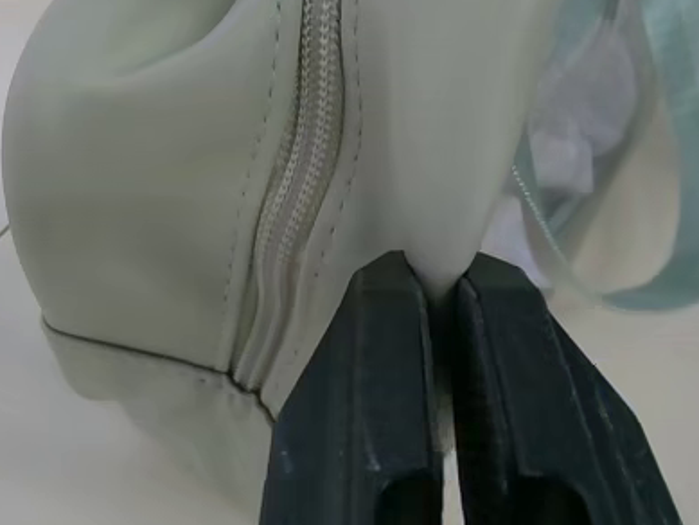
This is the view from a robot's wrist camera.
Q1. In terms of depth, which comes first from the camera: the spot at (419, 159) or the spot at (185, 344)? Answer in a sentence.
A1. The spot at (419, 159) is in front.

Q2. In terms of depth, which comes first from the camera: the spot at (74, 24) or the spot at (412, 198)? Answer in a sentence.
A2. The spot at (412, 198) is in front.

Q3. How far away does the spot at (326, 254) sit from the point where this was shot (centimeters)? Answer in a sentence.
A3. The depth is 11.2 cm.

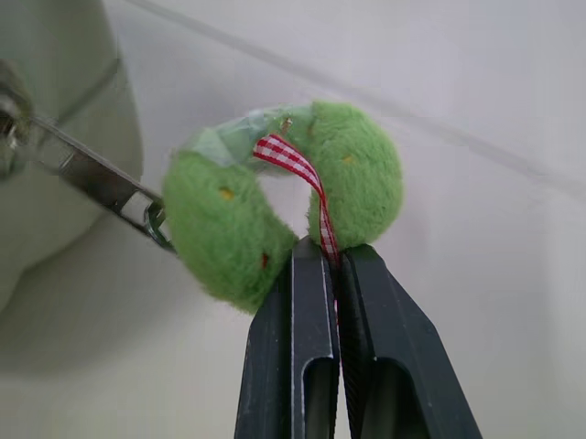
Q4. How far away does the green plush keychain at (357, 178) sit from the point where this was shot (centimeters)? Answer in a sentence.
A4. The depth is 8.8 cm.

